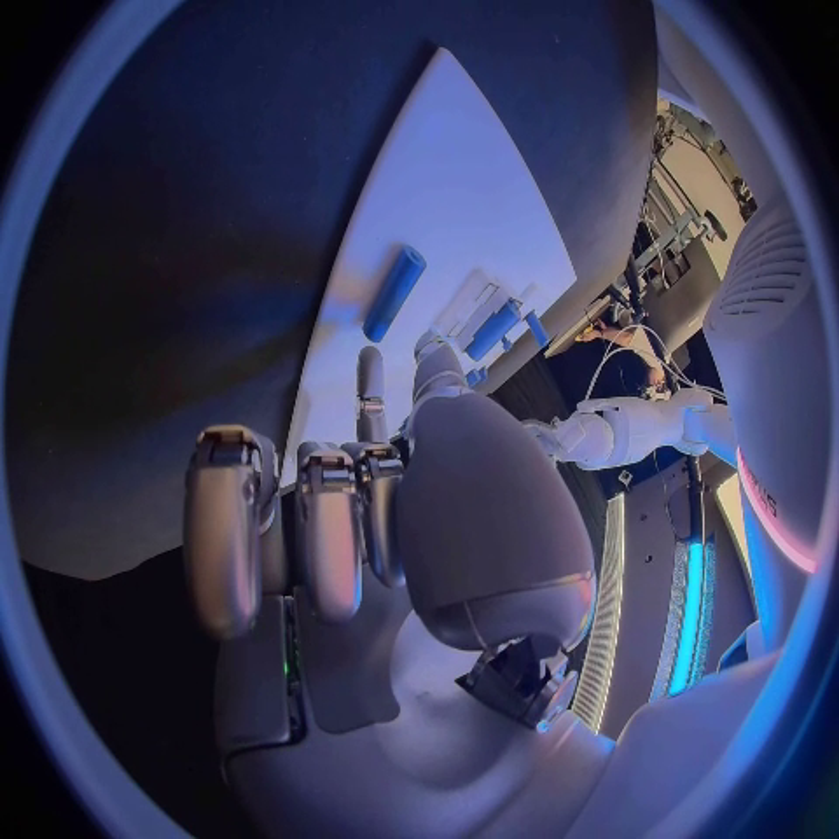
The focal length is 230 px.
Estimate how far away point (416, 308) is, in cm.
16.1
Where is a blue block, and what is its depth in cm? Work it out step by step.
Position in the image: (409, 263)
Endpoints: (367, 334), (417, 252)
Size in pixels = √((417 - 367)² + (334 - 252)²) = 96 px
Physical size ≈ 4.6 cm
Distance = focal length · physical size / size in pixels = 230 · 4.6 / 96 = 11.0 cm
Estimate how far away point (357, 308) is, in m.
0.13
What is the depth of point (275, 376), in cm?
13.5
